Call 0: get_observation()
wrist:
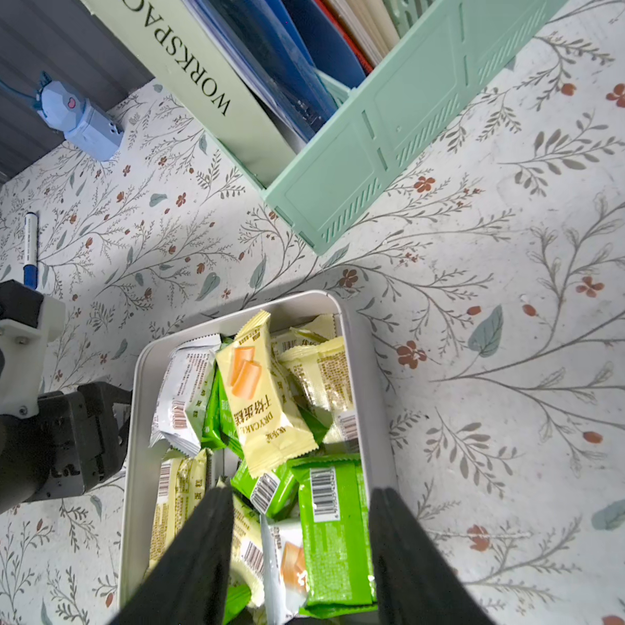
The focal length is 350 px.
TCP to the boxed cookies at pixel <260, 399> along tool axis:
108 mm.
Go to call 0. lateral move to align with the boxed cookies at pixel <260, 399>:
Left by 28 mm.
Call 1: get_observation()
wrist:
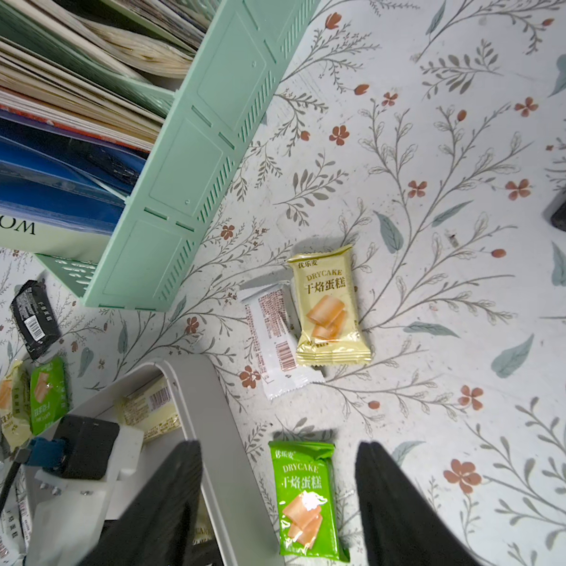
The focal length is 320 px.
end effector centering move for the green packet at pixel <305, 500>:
Right by 17 mm, then down by 151 mm.
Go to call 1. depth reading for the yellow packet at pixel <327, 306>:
240 mm.
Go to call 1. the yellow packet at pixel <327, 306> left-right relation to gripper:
Right.
